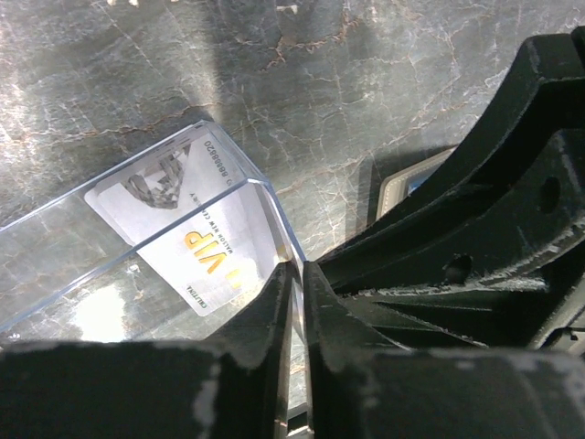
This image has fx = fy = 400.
Query: Camera distance of the spot at pixel (383,80)? (in millimeters) No need to be exact. Answer in a sentence.
Result: From where the picture was taken, the spot at pixel (383,80) is about 195 mm away.
Query: Along the viewing direction, how far away is the spot at pixel (405,201)? (in millimeters) No need to be exact. Answer in a sentence.
Result: The range from the camera to the spot at pixel (405,201) is 138 mm.
Query: Depth reading at the spot at pixel (583,339)? (in millimeters) No need to be exact. Answer in a sentence.
Result: The camera sees the spot at pixel (583,339) at a depth of 104 mm.
Query: From the camera's point of view, is the spot at pixel (282,272) or the spot at pixel (183,230) farther away? Answer in a sentence.
Result: From the camera's viewpoint, the farther of the spot at pixel (183,230) and the spot at pixel (282,272) is the spot at pixel (183,230).
Query: Estimate how far from the lens the spot at pixel (539,178) is. (in millimeters) No need to be exact. Answer in a sentence.
Result: The spot at pixel (539,178) sits 82 mm from the camera.
Query: Does the spot at pixel (530,58) fall at a range of less than 38 mm from the camera? (Y/N)
Result: N
Query: Now find how far the spot at pixel (405,201) is from the spot at pixel (583,339). (in millimeters) No need to be exact. Answer in a sentence.
Result: The real-world distance between the spot at pixel (583,339) and the spot at pixel (405,201) is approximately 65 mm.
